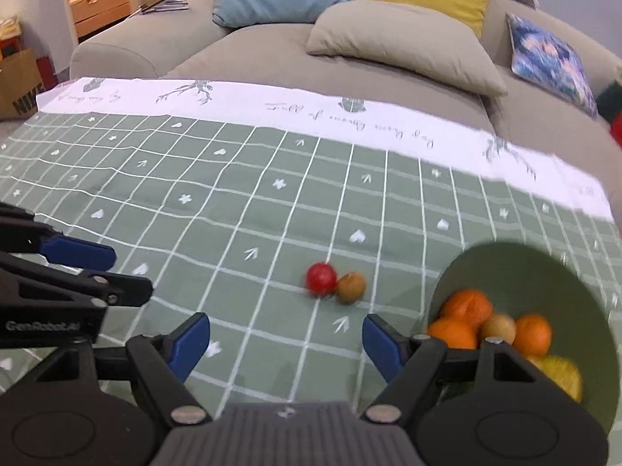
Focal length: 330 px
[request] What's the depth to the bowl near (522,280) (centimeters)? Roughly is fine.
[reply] 24 cm
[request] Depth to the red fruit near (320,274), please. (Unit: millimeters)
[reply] 276 mm
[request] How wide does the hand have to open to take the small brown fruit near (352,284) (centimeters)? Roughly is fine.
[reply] 3 cm
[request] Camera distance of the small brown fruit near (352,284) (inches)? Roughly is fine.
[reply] 11 in
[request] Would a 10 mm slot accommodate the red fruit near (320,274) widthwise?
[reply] Nope
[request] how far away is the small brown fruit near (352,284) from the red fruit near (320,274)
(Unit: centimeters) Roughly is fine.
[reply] 3 cm
